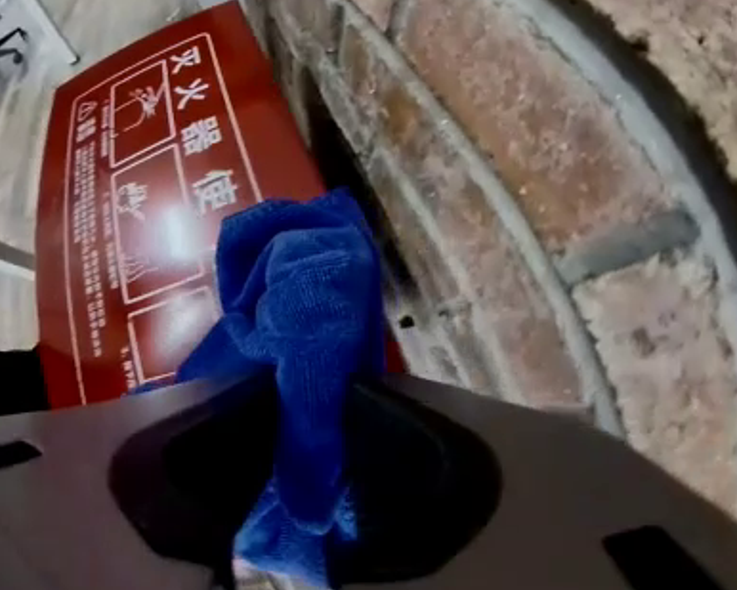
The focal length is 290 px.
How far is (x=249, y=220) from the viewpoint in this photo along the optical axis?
0.363 ft

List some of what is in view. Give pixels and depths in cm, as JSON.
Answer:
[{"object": "red fire extinguisher box", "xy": [123, 209], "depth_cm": 11.9}, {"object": "brick wall", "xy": [554, 54], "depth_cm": 5.6}]

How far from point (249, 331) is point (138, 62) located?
22.4cm

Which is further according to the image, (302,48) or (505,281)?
(302,48)

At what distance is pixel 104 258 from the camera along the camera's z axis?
116 millimetres

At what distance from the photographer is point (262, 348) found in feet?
0.323

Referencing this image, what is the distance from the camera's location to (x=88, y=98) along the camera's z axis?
0.121 metres

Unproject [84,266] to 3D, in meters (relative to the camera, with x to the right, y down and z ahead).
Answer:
(-0.155, -0.007, 0.115)

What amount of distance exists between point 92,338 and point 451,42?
21.5 centimetres

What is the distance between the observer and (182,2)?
75.8cm

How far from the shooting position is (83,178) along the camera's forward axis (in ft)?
0.385

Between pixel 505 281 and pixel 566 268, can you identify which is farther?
pixel 505 281

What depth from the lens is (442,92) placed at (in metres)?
0.101

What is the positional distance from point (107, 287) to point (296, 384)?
0.117 metres

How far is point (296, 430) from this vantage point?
0.093 m

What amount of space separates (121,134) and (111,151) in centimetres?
1.4

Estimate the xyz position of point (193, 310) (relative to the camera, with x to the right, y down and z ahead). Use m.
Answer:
(-0.080, 0.010, 0.120)

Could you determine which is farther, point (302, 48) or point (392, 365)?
point (302, 48)
